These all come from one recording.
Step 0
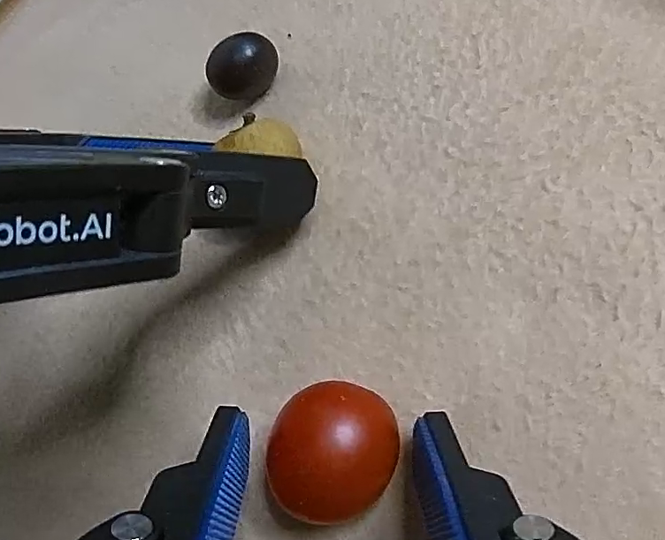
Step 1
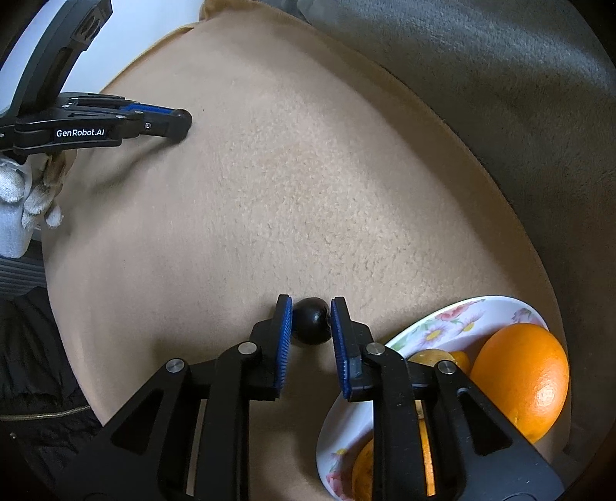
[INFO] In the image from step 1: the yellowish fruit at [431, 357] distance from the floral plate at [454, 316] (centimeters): 2.5
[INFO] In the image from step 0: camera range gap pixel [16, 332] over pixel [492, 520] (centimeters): 10.3
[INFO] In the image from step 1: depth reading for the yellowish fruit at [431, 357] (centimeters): 9.9
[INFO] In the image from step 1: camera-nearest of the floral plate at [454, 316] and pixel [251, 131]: floral plate at [454, 316]
